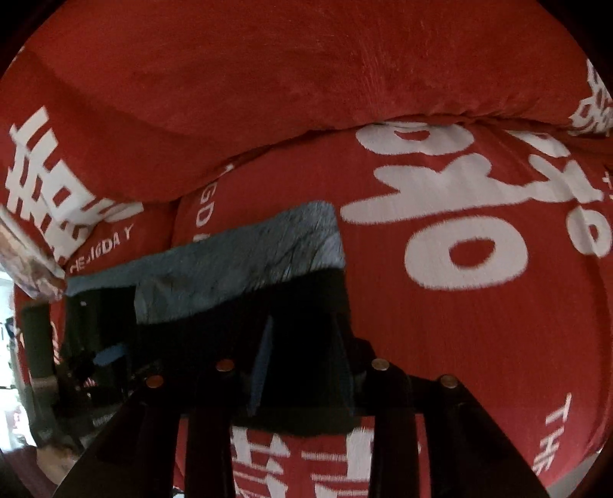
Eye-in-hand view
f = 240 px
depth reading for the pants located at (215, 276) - 18 cm.
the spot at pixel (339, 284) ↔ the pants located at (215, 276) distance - 10 cm.
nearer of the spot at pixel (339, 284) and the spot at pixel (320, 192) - The spot at pixel (339, 284).
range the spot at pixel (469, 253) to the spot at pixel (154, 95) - 30 cm.
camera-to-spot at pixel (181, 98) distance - 15 cm.
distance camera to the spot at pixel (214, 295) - 17 cm.
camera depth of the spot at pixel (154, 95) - 14 cm.
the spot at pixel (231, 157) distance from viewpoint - 26 cm.
